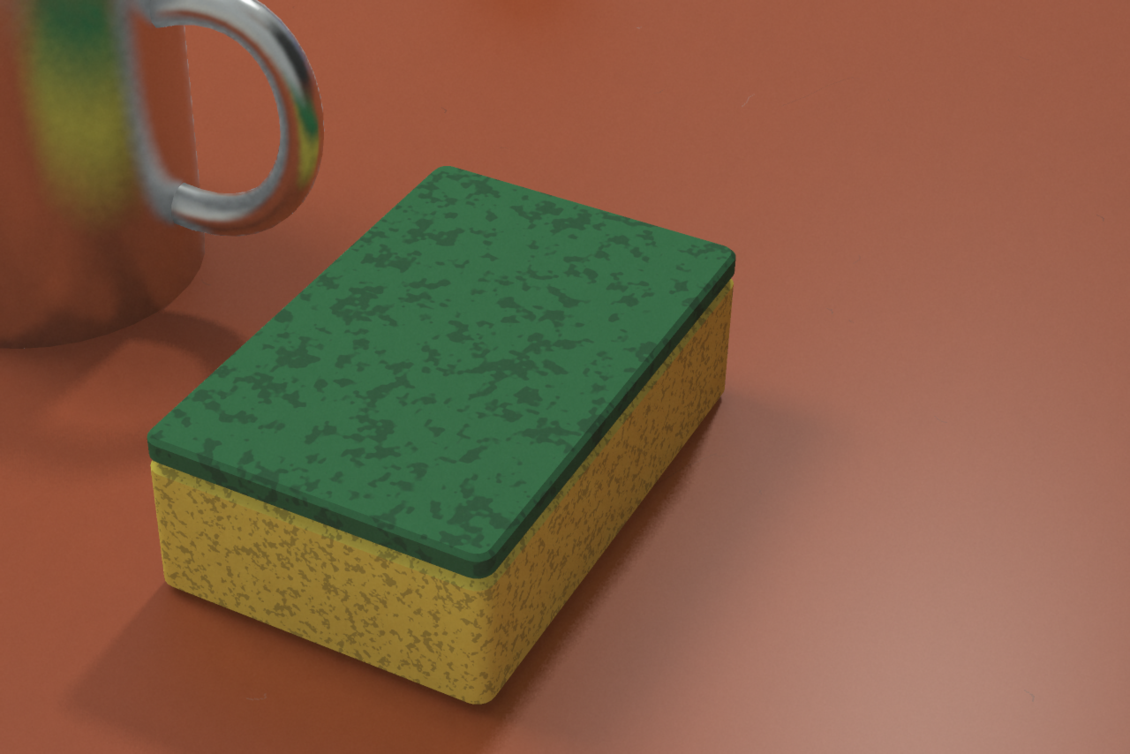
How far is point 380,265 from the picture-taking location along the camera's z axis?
44.3cm

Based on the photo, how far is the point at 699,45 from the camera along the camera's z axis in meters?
0.606

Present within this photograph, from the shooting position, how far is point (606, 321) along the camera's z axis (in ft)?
1.405

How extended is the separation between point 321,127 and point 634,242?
75 millimetres

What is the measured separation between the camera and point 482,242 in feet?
1.479

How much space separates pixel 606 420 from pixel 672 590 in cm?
4.1

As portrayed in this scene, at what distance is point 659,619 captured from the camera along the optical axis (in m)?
0.414

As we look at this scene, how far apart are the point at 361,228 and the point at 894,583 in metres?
0.174

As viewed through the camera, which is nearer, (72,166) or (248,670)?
(248,670)

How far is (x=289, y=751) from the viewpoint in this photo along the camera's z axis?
38.4 centimetres

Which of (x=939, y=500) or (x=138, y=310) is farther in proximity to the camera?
(x=138, y=310)

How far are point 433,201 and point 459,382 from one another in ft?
0.218

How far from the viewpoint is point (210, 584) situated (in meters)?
0.410

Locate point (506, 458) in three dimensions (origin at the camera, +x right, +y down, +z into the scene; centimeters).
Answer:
(-1.1, 1.5, 39.2)

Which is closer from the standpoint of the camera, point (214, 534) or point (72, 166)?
point (214, 534)

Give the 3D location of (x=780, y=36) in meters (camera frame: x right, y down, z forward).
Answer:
(0.063, -0.099, 0.612)

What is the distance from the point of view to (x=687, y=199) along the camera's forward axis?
539 mm
